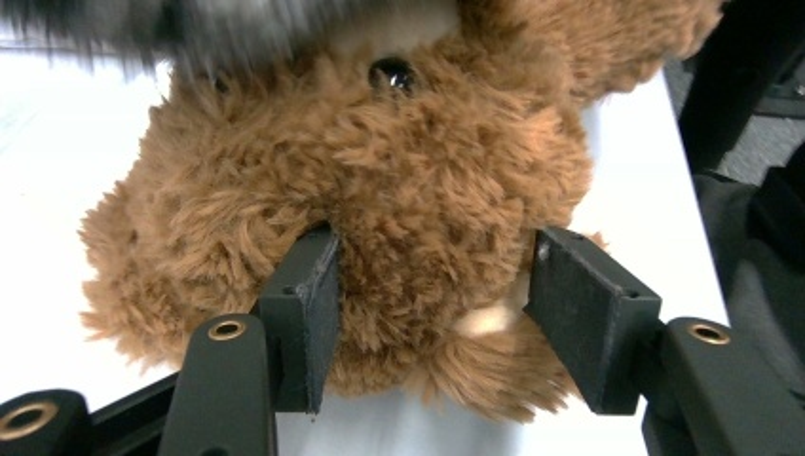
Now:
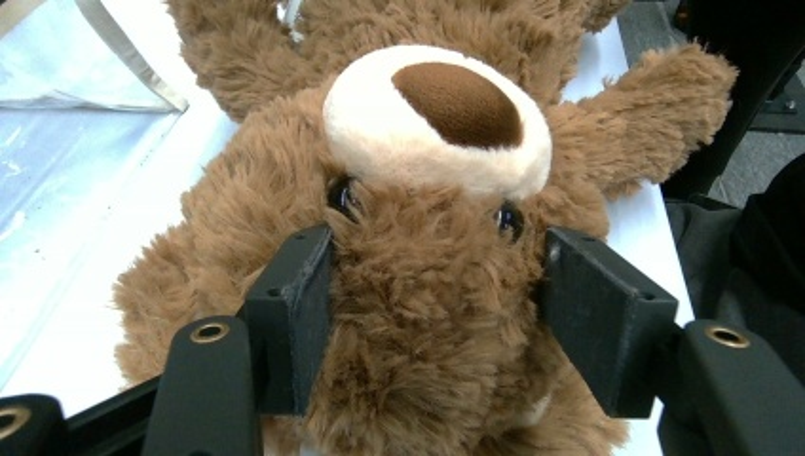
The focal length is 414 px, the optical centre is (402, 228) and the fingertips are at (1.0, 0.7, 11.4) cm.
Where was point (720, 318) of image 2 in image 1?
[738, 288]
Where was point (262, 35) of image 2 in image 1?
out of view
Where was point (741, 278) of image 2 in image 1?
[758, 250]
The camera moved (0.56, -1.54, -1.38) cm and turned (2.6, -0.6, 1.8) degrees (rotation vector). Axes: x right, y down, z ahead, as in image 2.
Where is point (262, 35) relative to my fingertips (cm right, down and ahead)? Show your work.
Same point in image 1: out of view, so can't triangulate
Depth by eye ~ 18.3 cm
Right of the camera = (x - centre x) * depth / focal length = (262 - 402) * 18.3 / 414 = -6.2 cm
Down from the camera = (y - centre y) * depth / focal length = (35 - 228) * 18.3 / 414 = -8.5 cm
From the fingertips = (right, down, depth) - fingertips = (-6.2, -8.5, 18.3) - (1.0, 0.7, 11.4) = (-7.2, -9.2, 6.9) cm
Between the fingers? no
